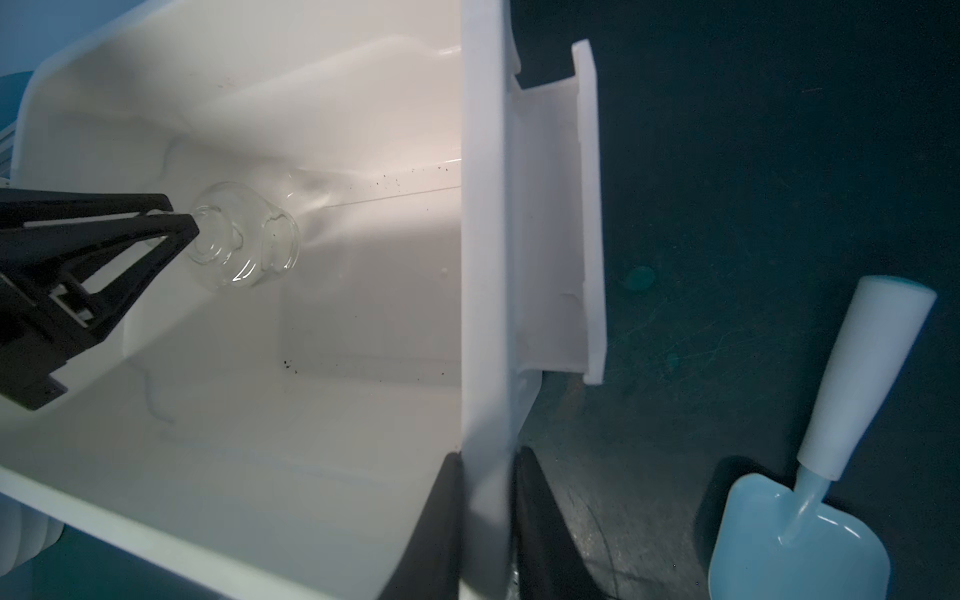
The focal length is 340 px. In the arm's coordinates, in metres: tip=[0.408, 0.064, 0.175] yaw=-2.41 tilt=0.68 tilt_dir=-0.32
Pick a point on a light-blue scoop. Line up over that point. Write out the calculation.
Light-blue scoop: pixel (791, 551)
Spot straight below the gripper: (479, 466)
Offset right in the picture: about 0.125 m
Offset up in the picture: about -0.085 m
Picture right, in the arm's axes = (cos(yaw), sin(yaw)) = (cos(-2.41), sin(-2.41)) = (-0.744, -0.668)
Picture up, in the arm's axes = (-sin(yaw), cos(yaw)) = (0.668, -0.744)
Move = offset right * picture right + offset up * picture up = 0.125 * (-0.744, -0.668) + (-0.085) * (0.668, -0.744) = (-0.150, -0.020) m
Target = tip + move = (0.408, 0.064) + (-0.150, -0.020) = (0.258, 0.044) m
Distance to move = sqrt((-0.150)^2 + (-0.020)^2) = 0.151 m
Lined up to begin with (within 0.02 m)? 0.151 >= 0.02, so no
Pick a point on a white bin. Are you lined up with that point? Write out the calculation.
White bin: pixel (195, 394)
Spot straight below the gripper: (479, 466)
Offset right in the picture: about -0.289 m
Offset up in the picture: about -0.021 m, ignoring height (the point only appears above the landing spot because of the viewpoint)
Picture right, in the arm's axes = (cos(yaw), sin(yaw)) = (cos(-2.41), sin(-2.41)) = (-0.744, -0.668)
Picture up, in the arm's axes = (-sin(yaw), cos(yaw)) = (0.668, -0.744)
Move = offset right * picture right + offset up * picture up = -0.289 * (-0.744, -0.668) + (-0.021) * (0.668, -0.744) = (0.201, 0.209) m
Target = tip + move = (0.408, 0.064) + (0.201, 0.209) = (0.609, 0.273) m
Distance to move = sqrt(0.201^2 + 0.209^2) = 0.290 m
Lined up (within 0.02 m)? 0.290 >= 0.02, so no
